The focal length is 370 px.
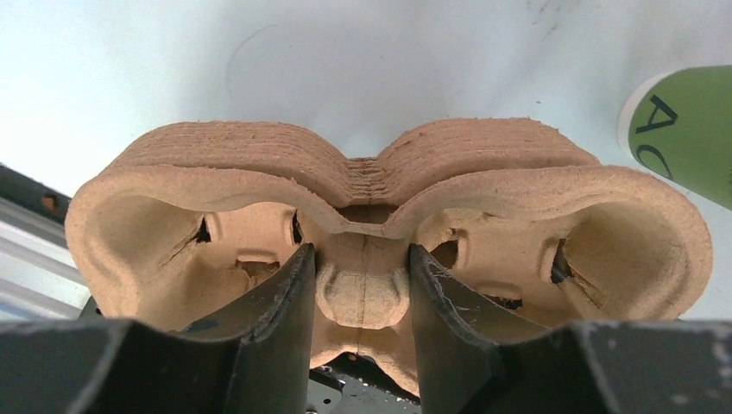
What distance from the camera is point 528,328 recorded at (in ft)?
0.23

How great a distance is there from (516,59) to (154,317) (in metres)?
0.23

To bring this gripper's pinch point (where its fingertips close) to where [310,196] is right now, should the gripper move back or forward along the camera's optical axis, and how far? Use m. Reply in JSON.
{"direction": "back", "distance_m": 0.031}

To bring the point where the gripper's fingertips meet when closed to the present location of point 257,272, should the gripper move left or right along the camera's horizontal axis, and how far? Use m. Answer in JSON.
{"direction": "left", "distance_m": 0.047}

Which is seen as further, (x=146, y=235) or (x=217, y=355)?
(x=146, y=235)

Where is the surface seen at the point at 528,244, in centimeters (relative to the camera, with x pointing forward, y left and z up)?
(14.7, -6.4, -1.4)

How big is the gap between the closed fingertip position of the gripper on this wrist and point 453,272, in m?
0.04

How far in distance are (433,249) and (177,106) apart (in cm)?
16.9

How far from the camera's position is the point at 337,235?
13.1 cm

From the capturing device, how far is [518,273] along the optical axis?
155 millimetres

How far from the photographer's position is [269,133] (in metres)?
0.13

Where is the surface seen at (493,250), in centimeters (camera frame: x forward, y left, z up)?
(14.8, -5.0, -1.7)

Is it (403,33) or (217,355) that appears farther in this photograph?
(403,33)

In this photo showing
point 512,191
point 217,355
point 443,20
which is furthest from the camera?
point 443,20

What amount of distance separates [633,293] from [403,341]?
0.278ft

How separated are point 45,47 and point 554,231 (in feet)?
0.87

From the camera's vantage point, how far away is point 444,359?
0.239 feet

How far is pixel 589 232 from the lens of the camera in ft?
0.45

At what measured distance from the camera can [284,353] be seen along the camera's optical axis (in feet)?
0.25

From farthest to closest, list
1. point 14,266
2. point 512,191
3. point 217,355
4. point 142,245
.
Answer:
point 14,266 > point 142,245 > point 512,191 > point 217,355

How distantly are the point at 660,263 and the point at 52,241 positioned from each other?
1.038ft

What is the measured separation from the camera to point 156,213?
0.14m

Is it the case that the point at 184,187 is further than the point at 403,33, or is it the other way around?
the point at 403,33

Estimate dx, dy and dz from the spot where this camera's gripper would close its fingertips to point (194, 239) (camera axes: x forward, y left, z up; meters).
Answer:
(0.004, 0.070, 0.005)

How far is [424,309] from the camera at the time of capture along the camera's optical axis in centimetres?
9.8

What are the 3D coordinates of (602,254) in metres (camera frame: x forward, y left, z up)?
(0.133, -0.085, -0.017)

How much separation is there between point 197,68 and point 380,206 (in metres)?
0.15
